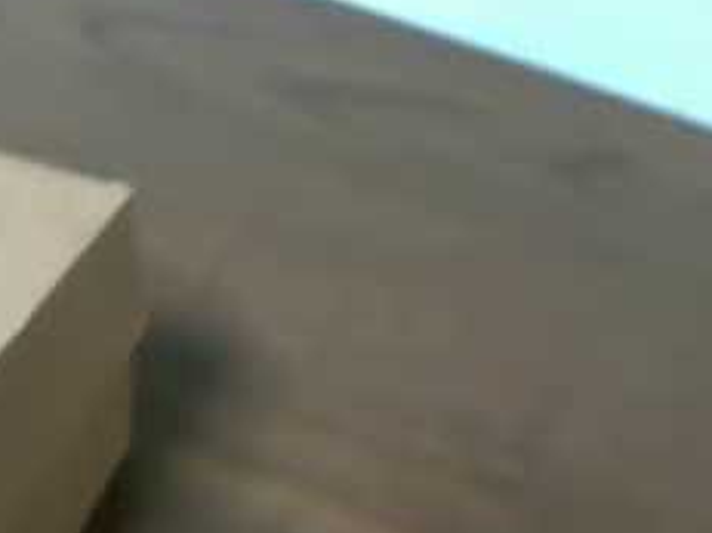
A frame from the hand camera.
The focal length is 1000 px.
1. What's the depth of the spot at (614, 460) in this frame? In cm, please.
Maybe 34.8 cm.
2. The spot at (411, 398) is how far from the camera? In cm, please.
The depth is 35.6 cm.
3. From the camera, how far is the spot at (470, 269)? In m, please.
0.419 m, roughly.
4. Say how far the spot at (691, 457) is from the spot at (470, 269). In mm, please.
Just about 121 mm.
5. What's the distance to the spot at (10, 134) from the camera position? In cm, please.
Depth: 43.6 cm.
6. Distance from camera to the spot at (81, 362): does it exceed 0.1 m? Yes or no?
yes
